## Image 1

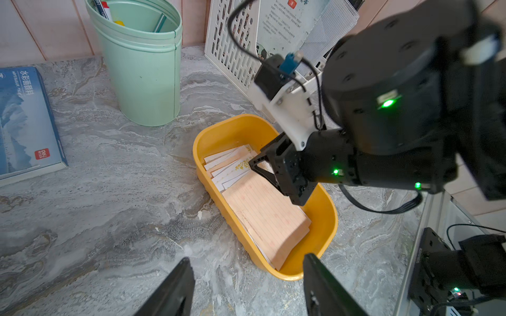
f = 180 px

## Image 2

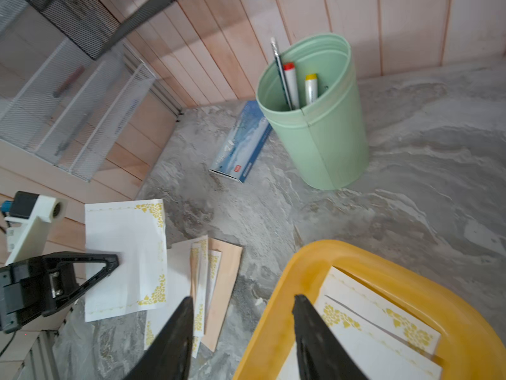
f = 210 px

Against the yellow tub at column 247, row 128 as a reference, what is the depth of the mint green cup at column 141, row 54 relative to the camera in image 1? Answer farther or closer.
closer
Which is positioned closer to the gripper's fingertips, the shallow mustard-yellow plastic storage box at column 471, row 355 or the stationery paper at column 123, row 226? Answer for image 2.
the shallow mustard-yellow plastic storage box
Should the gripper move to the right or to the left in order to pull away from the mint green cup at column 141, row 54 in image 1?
right
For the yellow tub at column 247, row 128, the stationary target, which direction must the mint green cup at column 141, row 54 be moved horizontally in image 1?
right
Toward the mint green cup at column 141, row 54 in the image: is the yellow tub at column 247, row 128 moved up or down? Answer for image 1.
up
